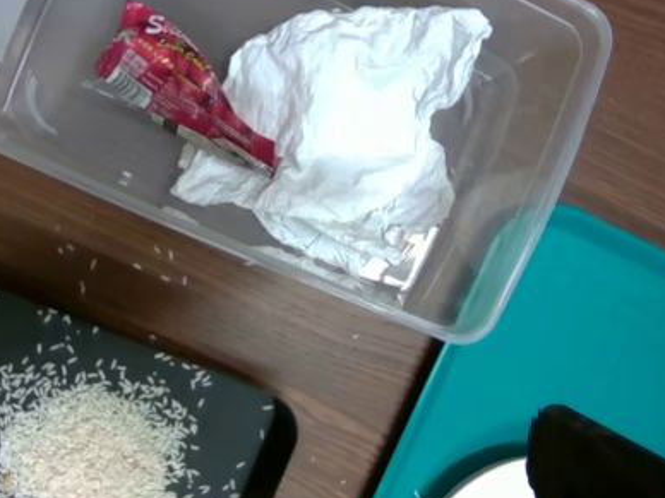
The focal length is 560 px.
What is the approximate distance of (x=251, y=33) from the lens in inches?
14.04

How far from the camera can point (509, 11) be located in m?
0.313

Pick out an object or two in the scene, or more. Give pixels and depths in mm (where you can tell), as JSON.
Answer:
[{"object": "red wrapper", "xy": [179, 83], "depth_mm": 326}, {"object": "clear tub", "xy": [539, 142]}]

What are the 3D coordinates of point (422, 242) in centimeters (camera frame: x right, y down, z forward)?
(5.8, -0.5, 38.1)

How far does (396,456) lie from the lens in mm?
391

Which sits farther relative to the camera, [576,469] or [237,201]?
[237,201]

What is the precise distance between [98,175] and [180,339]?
0.121m

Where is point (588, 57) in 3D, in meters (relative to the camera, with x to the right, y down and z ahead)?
(0.130, -0.099, 0.298)

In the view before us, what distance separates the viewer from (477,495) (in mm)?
397

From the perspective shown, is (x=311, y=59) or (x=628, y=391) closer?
(x=311, y=59)

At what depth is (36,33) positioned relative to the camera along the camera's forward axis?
32.9 cm

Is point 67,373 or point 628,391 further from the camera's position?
point 628,391

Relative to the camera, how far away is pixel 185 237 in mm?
364

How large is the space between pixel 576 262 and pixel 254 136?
247 mm

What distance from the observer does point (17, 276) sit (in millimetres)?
343

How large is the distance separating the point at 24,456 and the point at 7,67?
0.251 metres

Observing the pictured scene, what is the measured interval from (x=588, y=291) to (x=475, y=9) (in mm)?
213

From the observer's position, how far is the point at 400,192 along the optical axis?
1.182ft
